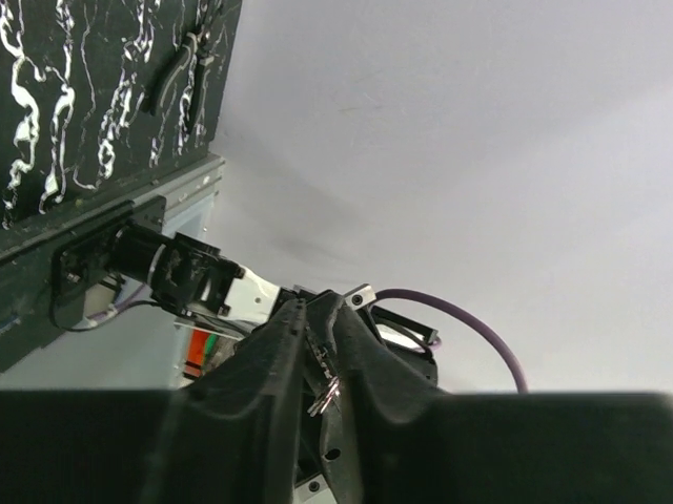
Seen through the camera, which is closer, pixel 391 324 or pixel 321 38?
pixel 391 324

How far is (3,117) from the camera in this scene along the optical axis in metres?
0.318

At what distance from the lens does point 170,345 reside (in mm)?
883

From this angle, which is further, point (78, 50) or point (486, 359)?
point (486, 359)

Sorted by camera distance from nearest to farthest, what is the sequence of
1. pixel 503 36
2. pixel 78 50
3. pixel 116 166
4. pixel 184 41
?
pixel 78 50 → pixel 116 166 → pixel 184 41 → pixel 503 36

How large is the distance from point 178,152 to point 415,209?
369 mm

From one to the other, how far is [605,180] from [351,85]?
386mm

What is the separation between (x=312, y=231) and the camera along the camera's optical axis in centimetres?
79.2

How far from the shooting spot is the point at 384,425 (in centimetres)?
4.3

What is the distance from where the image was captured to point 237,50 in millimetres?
683

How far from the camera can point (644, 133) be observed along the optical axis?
2.013 ft

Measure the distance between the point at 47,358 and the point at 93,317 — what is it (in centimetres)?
7.3

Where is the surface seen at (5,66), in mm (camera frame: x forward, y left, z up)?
(304, 227, 128)

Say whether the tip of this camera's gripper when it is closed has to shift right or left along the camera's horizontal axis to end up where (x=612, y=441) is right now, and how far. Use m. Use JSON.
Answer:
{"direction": "right", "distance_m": 0.026}

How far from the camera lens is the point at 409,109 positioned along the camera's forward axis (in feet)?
2.211

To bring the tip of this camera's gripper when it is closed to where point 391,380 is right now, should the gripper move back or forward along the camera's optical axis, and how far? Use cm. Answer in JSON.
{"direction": "back", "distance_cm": 6.6}

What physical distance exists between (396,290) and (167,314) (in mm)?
408

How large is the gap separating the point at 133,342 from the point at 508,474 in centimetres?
75.6

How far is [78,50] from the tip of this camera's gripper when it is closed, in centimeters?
34.9

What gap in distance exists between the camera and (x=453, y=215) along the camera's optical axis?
725 mm

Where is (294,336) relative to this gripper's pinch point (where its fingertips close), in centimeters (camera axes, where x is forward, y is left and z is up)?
(-3.9, 0.4, -0.1)

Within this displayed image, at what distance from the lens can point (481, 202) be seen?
70.5 centimetres

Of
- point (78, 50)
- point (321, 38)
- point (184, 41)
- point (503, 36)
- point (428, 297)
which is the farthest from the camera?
point (428, 297)

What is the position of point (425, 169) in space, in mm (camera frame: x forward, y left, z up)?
(705, -137, 127)

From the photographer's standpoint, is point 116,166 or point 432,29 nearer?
point 116,166

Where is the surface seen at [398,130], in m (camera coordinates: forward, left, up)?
(0.689, -0.093, 0.183)

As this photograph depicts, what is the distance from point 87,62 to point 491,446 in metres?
0.448
